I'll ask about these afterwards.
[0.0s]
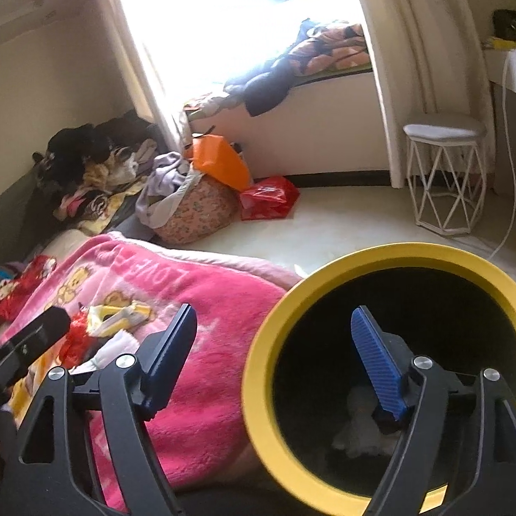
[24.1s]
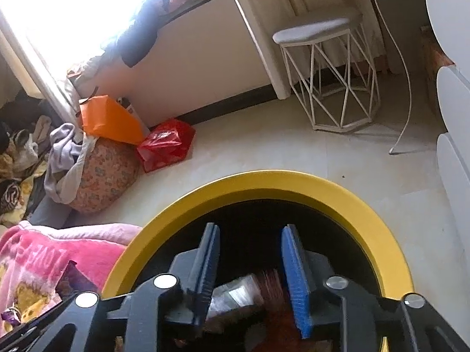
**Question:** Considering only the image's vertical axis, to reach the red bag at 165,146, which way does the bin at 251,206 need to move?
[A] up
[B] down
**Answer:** A

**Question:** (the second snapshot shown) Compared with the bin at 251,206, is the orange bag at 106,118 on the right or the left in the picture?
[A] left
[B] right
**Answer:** A

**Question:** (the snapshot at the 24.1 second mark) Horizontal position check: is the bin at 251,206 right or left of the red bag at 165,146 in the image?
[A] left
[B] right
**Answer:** B

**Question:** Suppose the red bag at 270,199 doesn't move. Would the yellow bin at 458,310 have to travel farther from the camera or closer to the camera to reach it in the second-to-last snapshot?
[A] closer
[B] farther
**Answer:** B

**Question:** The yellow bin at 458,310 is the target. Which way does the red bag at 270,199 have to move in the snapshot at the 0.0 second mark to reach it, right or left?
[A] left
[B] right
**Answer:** B

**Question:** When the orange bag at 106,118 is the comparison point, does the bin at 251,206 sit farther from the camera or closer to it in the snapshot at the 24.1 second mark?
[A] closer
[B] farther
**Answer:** A

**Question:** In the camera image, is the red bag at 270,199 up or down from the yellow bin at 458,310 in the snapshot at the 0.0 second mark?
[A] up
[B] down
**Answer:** A

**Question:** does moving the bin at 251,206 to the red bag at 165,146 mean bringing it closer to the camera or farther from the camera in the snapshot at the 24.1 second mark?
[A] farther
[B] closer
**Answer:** A

